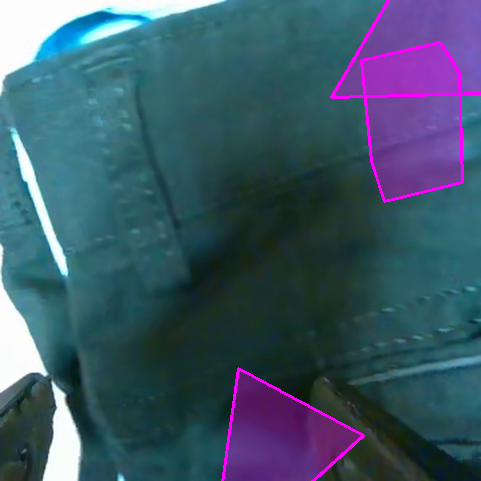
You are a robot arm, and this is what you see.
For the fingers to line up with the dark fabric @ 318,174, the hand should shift 3.1 centimetres right.
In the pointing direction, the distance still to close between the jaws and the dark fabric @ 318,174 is 2.4 centimetres.
